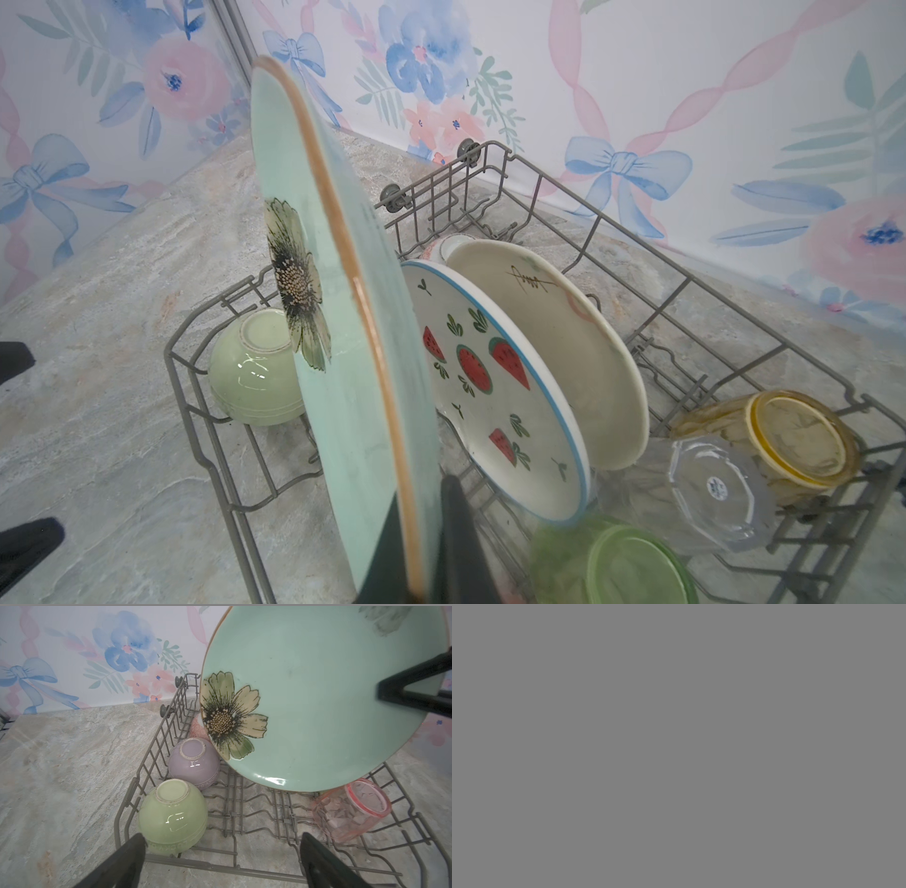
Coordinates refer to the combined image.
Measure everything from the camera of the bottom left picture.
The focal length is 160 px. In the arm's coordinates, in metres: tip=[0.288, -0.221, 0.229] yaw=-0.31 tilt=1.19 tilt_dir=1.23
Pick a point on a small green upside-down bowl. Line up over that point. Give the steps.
Small green upside-down bowl: at (172, 818)
Spot straight below the gripper: (210, 878)
Error right in the image ≈ -0.058 m
Error up in the image ≈ 0.058 m
Image right, in the arm's axes = (cos(yaw), sin(yaw)) = (cos(-0.31), sin(-0.31)) = (0.952, -0.305)
Image up, in the arm's axes = (-sin(yaw), cos(yaw)) = (0.305, 0.952)
Move = error right * image right + error up * image up = -0.058 * (0.952, -0.305) + 0.058 * (0.305, 0.952) = (-0.038, 0.073) m
New position = tip + move = (0.288, -0.221) + (-0.038, 0.073) = (0.250, -0.148) m
Distance to move = sqrt((-0.038)^2 + 0.073^2) = 0.082 m
Already lined up (within 0.02 m)? 0.082 >= 0.02, so no
